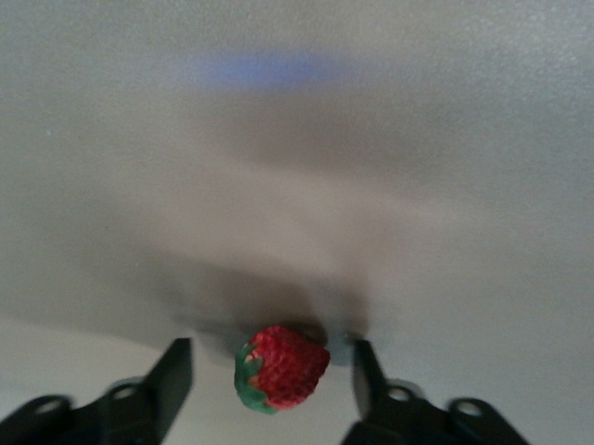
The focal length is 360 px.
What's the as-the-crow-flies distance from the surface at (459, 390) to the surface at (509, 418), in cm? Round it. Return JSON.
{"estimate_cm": 3}
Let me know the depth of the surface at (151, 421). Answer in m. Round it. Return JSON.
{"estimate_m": 0.09}
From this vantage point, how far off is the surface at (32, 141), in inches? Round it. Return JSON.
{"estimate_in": 5}
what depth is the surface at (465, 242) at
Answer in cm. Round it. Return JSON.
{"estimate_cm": 13}
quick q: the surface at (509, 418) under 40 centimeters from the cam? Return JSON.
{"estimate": true}
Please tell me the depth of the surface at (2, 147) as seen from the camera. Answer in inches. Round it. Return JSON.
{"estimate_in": 5}
